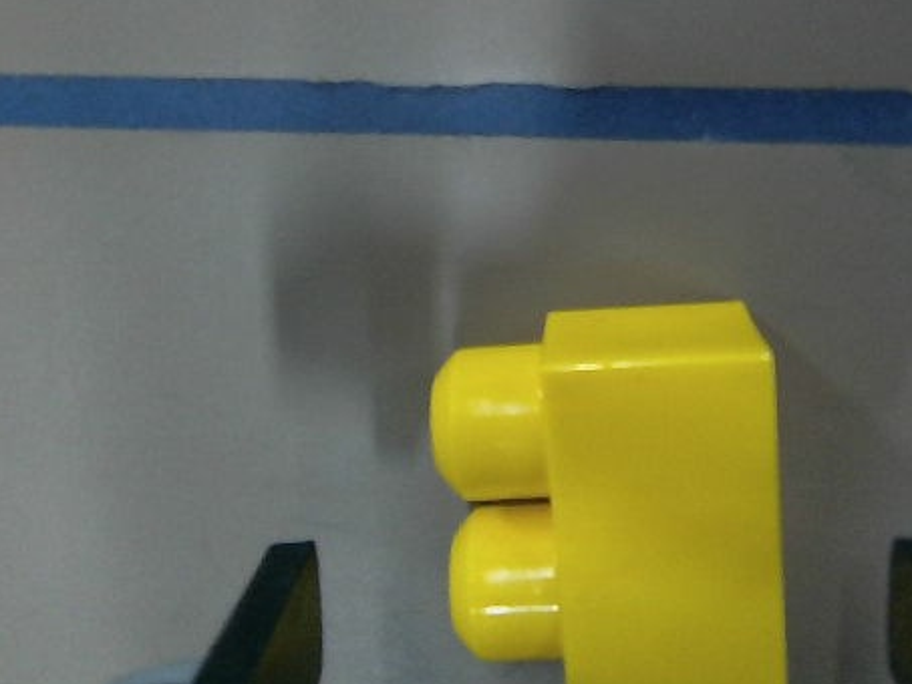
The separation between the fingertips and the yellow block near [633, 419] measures 1.1 in.
